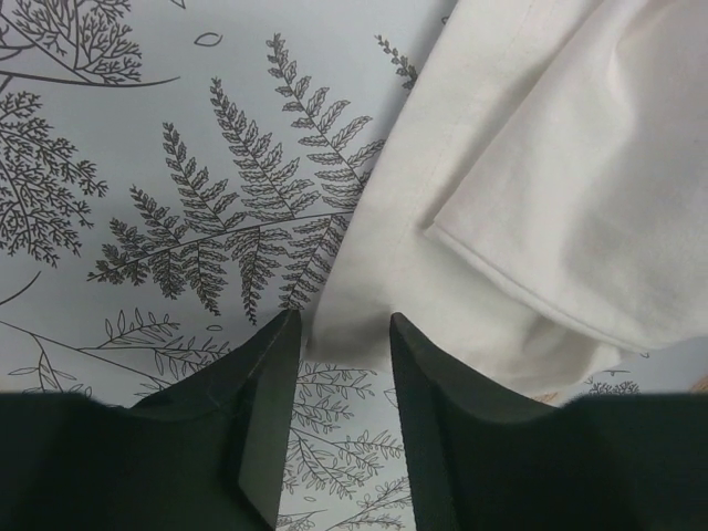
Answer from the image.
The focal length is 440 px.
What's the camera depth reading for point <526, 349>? 16.9 cm
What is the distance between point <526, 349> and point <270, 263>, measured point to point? 10.4 cm
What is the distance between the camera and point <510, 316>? 16.4 cm
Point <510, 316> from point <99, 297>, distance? 14.4 cm
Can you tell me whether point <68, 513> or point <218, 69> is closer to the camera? point <68, 513>
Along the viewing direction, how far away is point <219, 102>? 11.8 cm
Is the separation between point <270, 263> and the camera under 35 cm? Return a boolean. true
